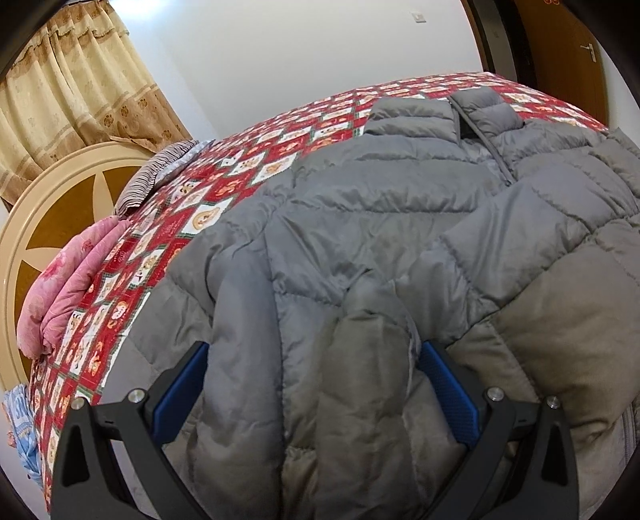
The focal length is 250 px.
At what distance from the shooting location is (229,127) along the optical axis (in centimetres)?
176.3

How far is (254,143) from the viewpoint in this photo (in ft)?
1.895

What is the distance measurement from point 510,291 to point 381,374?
0.199ft

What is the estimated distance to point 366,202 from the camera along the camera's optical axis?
137 mm

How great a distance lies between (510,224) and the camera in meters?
0.088

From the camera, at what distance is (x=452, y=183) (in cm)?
13.2

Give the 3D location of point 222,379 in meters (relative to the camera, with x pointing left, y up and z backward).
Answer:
(0.032, -0.037, -0.075)

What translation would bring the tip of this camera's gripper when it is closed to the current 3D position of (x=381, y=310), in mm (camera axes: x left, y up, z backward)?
(-24, 21, 47)

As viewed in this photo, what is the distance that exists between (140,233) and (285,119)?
2.050 ft

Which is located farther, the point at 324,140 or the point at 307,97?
the point at 307,97

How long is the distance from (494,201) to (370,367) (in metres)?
0.108

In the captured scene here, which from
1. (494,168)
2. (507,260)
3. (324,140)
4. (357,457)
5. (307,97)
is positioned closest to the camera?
(357,457)

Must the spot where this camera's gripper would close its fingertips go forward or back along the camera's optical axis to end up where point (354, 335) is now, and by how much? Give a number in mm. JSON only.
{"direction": "back", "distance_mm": 54}

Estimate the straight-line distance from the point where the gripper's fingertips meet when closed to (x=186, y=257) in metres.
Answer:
0.103

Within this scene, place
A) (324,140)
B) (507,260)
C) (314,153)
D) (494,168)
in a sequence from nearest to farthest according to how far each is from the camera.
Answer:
(507,260) < (494,168) < (314,153) < (324,140)

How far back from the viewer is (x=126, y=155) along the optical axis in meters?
0.975

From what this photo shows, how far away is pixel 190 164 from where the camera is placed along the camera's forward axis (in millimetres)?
989

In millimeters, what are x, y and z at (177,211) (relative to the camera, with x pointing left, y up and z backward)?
(264, 119, -414)

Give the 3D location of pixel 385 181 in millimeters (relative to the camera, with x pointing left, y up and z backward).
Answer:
(-45, 58, -144)

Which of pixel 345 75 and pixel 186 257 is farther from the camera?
pixel 345 75

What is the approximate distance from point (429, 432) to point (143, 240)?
0.538 metres

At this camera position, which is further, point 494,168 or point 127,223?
point 127,223

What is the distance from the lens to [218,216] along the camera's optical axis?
0.332 metres

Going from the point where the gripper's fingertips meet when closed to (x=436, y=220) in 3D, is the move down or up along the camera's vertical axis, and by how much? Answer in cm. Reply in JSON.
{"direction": "up", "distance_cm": 6.2}

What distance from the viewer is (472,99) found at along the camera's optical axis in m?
0.168

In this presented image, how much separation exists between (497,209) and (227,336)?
13.7 centimetres
